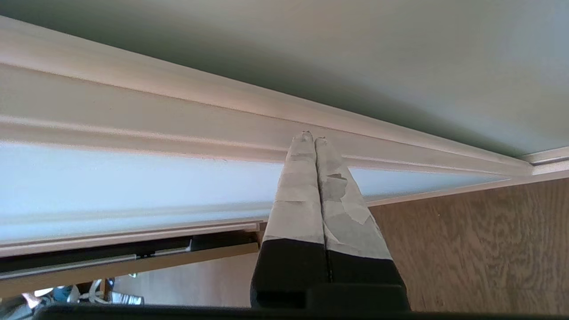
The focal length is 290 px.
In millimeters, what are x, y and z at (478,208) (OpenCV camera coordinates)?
(478, 120, 720)

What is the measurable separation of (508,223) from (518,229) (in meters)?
0.022

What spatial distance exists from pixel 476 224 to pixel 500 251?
7.5 cm

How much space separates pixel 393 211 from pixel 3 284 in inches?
44.94

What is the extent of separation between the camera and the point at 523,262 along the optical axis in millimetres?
648

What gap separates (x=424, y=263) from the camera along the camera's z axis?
80.3 cm

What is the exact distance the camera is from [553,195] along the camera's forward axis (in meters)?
0.620

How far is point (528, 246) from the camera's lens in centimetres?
64.4

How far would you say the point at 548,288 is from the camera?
0.615 metres

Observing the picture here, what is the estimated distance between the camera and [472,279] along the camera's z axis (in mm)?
716

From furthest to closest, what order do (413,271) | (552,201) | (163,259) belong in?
(163,259) > (413,271) > (552,201)

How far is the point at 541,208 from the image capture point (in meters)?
0.633

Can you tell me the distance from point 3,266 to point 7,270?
1.4 cm

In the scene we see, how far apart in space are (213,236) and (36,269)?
612mm

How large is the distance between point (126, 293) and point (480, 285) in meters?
3.289

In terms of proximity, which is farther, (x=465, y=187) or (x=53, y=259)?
(x=53, y=259)

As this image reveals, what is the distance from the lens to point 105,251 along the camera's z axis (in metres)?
0.991

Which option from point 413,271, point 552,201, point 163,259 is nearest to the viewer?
point 552,201

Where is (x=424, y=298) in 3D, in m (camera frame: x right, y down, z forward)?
(0.379, 0.384, 0.796)

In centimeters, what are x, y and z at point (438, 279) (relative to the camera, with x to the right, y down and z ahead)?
(40.7, 32.0, 77.3)

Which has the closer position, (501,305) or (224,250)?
(501,305)

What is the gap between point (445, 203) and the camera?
77.7 cm

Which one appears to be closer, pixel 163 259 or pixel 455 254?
pixel 455 254
